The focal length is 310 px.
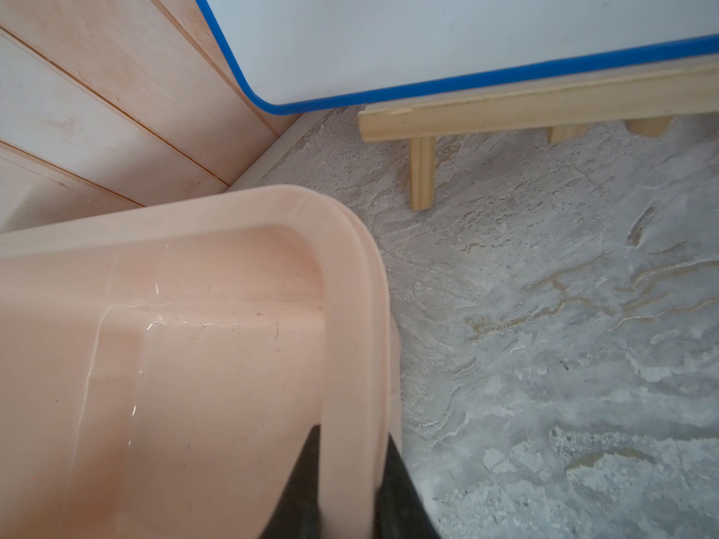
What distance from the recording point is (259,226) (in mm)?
88

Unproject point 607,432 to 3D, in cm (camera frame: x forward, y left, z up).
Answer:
(16.7, -13.2, -8.1)

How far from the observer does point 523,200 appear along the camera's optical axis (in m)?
0.204

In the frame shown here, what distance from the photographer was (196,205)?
99 millimetres

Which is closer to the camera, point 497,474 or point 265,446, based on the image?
point 497,474

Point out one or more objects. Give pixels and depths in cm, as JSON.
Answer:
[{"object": "storage box", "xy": [196, 357], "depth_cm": 26.0}]

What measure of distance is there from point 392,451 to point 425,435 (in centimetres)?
13.5

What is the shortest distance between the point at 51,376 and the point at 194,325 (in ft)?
0.313

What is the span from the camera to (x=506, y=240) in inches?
7.99

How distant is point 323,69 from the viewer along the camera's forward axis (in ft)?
0.500

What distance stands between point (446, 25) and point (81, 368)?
1.036ft

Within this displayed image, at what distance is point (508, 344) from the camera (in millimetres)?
191

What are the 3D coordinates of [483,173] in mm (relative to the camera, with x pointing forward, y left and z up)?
(217, -87, 63)

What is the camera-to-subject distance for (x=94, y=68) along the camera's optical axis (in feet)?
0.622

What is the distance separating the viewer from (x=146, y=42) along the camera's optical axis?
193 millimetres

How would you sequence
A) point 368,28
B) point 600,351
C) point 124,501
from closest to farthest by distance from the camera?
point 368,28 → point 600,351 → point 124,501

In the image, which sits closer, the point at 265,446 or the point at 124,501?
the point at 265,446

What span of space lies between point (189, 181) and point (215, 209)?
0.732ft
